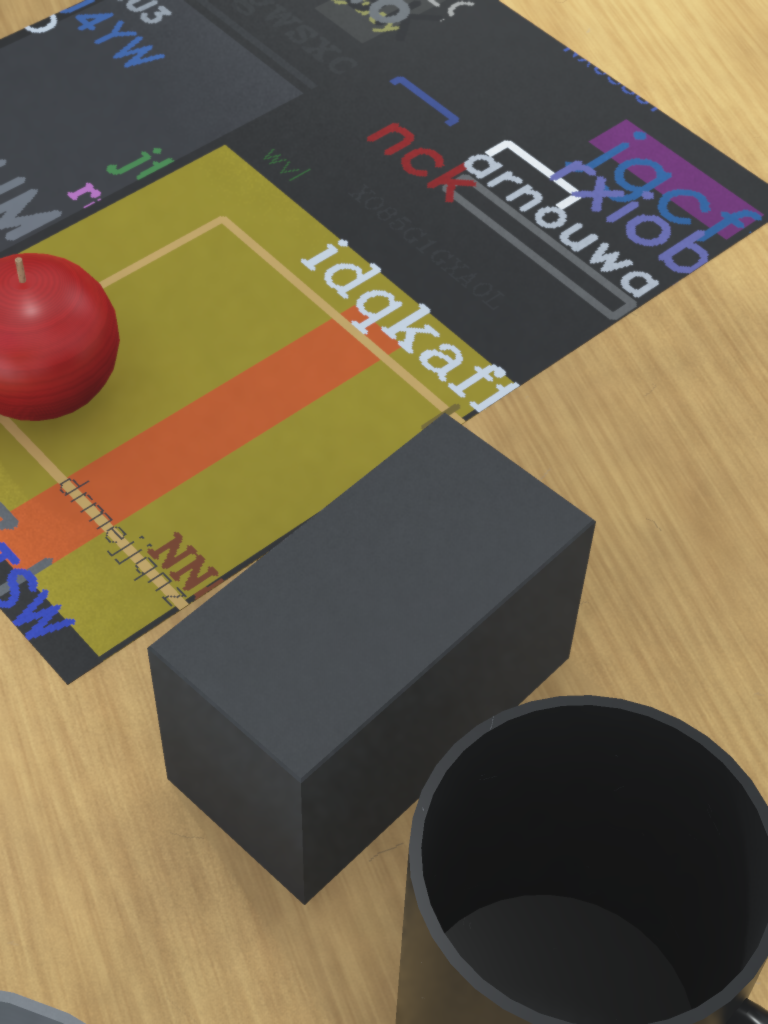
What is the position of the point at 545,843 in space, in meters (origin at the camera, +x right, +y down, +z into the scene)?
(0.047, 0.097, 0.499)

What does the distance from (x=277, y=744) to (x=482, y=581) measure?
3.20 inches

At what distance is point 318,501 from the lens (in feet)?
2.047

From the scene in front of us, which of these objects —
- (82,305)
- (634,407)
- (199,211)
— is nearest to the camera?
(82,305)

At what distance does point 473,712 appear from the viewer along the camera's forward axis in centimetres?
54.1

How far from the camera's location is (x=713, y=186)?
2.412 ft

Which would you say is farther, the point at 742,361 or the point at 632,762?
the point at 742,361

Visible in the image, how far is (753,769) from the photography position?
0.560m

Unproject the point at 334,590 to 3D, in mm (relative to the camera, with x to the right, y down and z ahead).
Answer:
(-15, 23, 505)

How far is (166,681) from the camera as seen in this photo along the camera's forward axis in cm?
49.6

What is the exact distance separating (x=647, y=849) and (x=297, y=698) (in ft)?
0.355

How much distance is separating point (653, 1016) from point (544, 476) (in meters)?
0.209

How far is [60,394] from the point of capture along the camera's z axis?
615 mm

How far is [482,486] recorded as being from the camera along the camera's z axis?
53.0 cm

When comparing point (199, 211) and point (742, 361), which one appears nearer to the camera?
point (742, 361)

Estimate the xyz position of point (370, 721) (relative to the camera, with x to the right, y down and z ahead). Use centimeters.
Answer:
(-0.4, 5.9, 47.8)

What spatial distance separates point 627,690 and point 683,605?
0.042m

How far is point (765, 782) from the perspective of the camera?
557 millimetres

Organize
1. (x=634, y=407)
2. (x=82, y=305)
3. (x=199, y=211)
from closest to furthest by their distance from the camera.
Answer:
(x=82, y=305) → (x=634, y=407) → (x=199, y=211)

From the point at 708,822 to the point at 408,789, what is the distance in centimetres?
11.6

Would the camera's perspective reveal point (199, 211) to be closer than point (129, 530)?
No

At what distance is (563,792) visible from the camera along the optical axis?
1.559ft

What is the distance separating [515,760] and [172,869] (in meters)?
0.135
